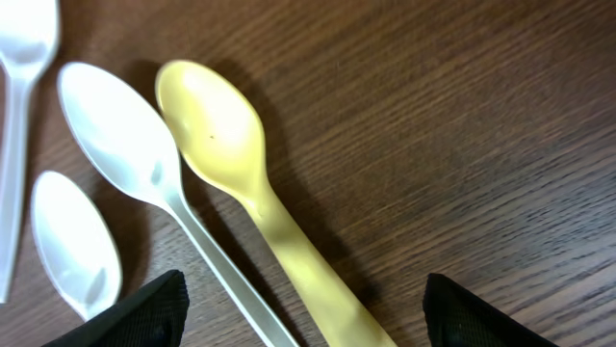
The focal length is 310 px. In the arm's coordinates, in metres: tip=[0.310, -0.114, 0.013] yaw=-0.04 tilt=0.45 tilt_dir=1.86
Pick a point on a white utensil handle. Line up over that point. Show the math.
White utensil handle: pixel (17, 87)
Going straight down, the gripper lands at: (313, 267)
Error right in the image ≈ -0.135 m
Error up in the image ≈ 0.073 m
Image right, in the arm's axes = (cos(yaw), sin(yaw)) = (cos(-0.04), sin(-0.04)) = (0.999, -0.040)
Image up, in the arm's axes = (-sin(yaw), cos(yaw)) = (0.040, 0.999)
Move = error right · image right + error up · image up = -0.135 · (0.999, -0.040) + 0.073 · (0.040, 0.999) = (-0.132, 0.078) m
New position = tip + move = (0.310, -0.114) + (-0.132, 0.078) = (0.178, -0.036) m
Distance to move = √((-0.132)² + 0.078²) = 0.153 m
Already lined up (within 0.02 m)? 0.153 ≥ 0.02, so no
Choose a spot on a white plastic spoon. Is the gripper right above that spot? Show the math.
White plastic spoon: pixel (118, 128)
Going straight down, the gripper lands at: (313, 267)
Error right in the image ≈ -0.081 m
Error up in the image ≈ 0.053 m
Image right, in the arm's axes = (cos(yaw), sin(yaw)) = (cos(-0.04), sin(-0.04)) = (0.999, -0.040)
Image up, in the arm's axes = (-sin(yaw), cos(yaw)) = (0.040, 0.999)
Move = error right · image right + error up · image up = -0.081 · (0.999, -0.040) + 0.053 · (0.040, 0.999) = (-0.079, 0.056) m
New position = tip + move = (0.310, -0.114) + (-0.079, 0.056) = (0.231, -0.058) m
Distance to move = √((-0.079)² + 0.056²) = 0.097 m
Lined up (within 0.02 m)? 0.097 ≥ 0.02, so no
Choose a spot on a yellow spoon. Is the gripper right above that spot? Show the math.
Yellow spoon: pixel (210, 116)
Going straight down, the gripper lands at: (313, 267)
Error right in the image ≈ -0.041 m
Error up in the image ≈ 0.057 m
Image right, in the arm's axes = (cos(yaw), sin(yaw)) = (cos(-0.04), sin(-0.04)) = (0.999, -0.040)
Image up, in the arm's axes = (-sin(yaw), cos(yaw)) = (0.040, 0.999)
Move = error right · image right + error up · image up = -0.041 · (0.999, -0.040) + 0.057 · (0.040, 0.999) = (-0.039, 0.059) m
New position = tip + move = (0.310, -0.114) + (-0.039, 0.059) = (0.271, -0.055) m
Distance to move = √((-0.039)² + 0.059²) = 0.071 m
Lined up (within 0.02 m)? 0.071 ≥ 0.02, so no
